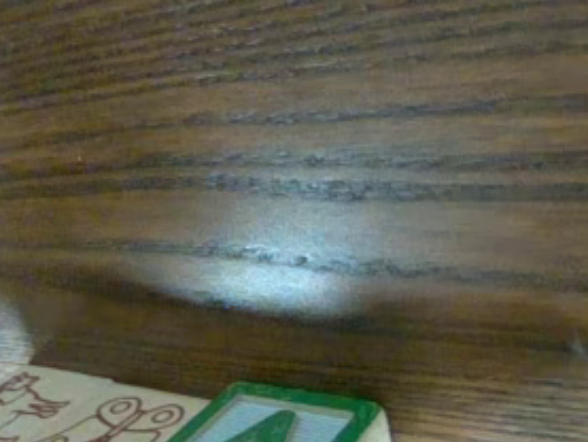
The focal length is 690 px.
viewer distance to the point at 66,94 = 118 millimeters
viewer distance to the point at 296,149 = 97 millimeters
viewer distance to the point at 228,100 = 100 millimeters
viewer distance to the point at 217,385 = 125 millimeters
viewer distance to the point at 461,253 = 88 millimeters
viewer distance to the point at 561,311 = 83 millimeters
